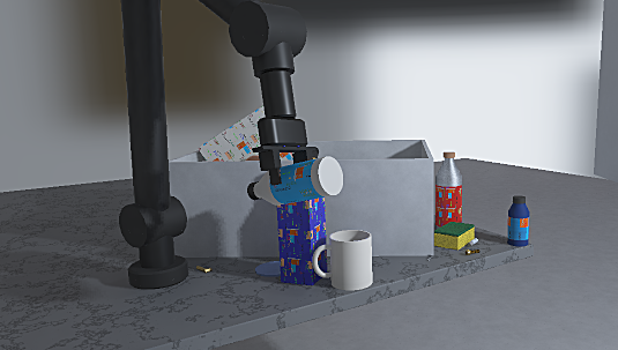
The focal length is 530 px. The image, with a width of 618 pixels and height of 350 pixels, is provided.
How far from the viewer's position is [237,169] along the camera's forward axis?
1.196 meters

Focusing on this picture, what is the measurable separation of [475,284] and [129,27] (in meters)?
2.314

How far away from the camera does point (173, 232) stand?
1095 millimetres

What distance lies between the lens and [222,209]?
1219mm

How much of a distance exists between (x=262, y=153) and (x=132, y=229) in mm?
379

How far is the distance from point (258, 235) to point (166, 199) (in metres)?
0.231

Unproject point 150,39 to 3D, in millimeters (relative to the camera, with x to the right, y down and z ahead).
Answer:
(-281, -243, 1001)

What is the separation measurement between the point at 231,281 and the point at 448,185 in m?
0.580

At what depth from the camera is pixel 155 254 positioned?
1076 millimetres

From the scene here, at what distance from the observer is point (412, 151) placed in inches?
59.45

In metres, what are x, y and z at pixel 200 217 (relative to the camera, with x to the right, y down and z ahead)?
(-0.242, 0.097, 1.230)

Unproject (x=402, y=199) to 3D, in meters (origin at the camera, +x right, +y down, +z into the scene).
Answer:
(0.206, 0.054, 1.146)

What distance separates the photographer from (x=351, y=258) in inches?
38.59

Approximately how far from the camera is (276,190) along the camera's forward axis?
0.839 m

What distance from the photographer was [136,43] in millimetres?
995

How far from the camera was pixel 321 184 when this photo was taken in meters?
0.785
